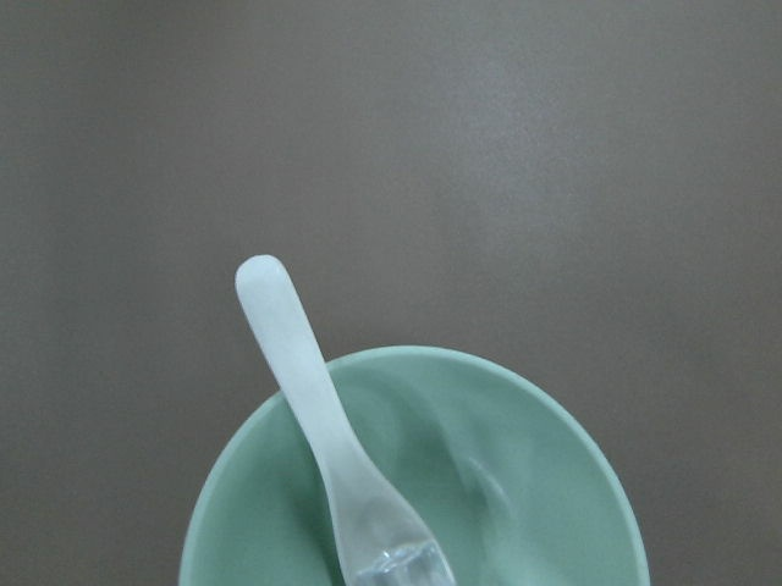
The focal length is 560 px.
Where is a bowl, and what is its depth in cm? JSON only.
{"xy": [519, 497], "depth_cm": 19.8}
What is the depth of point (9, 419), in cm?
24.7
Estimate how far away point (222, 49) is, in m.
0.306
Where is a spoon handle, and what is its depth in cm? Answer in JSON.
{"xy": [266, 293], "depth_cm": 22.3}
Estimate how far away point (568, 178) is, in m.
0.263
